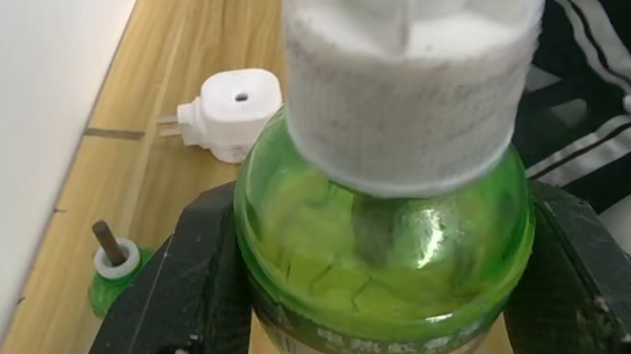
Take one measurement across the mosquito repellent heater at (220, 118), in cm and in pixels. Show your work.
Actual span ≈ 6.7 cm
Opposite edges: (201, 147), (256, 68)
Span in pixels = sqrt((256 - 201)^2 + (147 - 68)^2) = 96 px
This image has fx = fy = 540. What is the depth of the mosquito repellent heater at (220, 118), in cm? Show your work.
Distance from the camera = focal length * actual span / span in pixels = 540 * 6.7 / 96 = 37.7 cm
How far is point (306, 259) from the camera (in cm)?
6.5
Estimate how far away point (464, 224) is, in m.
0.064
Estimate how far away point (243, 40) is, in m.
0.477
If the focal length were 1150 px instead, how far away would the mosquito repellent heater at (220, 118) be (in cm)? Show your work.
Distance from the camera = focal length * actual span / span in pixels = 1150 * 6.7 / 96 = 80.3 cm
